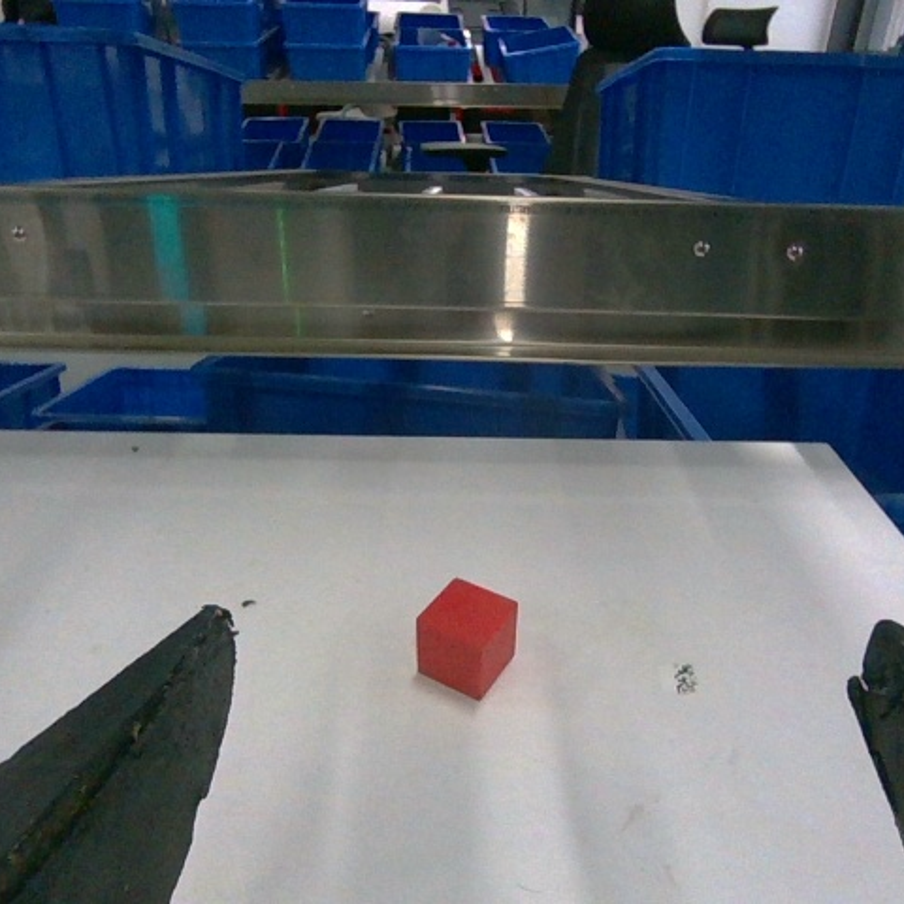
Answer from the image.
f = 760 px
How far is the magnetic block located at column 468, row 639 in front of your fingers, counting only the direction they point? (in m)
Around 0.172 metres forward.
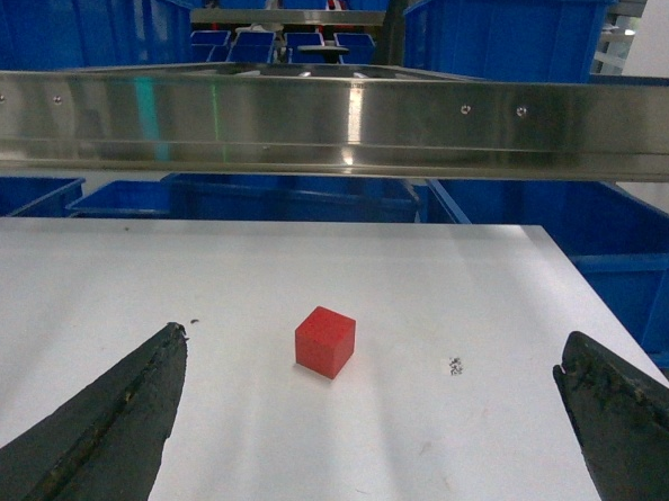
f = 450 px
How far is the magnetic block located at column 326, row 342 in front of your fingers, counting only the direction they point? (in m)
Around 0.172 metres forward.
